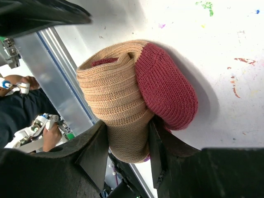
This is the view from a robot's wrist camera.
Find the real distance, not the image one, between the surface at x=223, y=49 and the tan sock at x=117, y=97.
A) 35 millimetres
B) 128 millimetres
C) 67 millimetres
C
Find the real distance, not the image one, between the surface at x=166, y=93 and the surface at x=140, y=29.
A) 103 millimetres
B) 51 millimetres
B
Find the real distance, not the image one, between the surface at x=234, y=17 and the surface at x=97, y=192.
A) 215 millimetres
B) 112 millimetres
B
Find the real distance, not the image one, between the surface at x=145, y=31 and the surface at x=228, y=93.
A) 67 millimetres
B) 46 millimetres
A
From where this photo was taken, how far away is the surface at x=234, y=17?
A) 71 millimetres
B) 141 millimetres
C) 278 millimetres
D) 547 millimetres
A
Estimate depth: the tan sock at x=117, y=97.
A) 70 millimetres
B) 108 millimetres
B
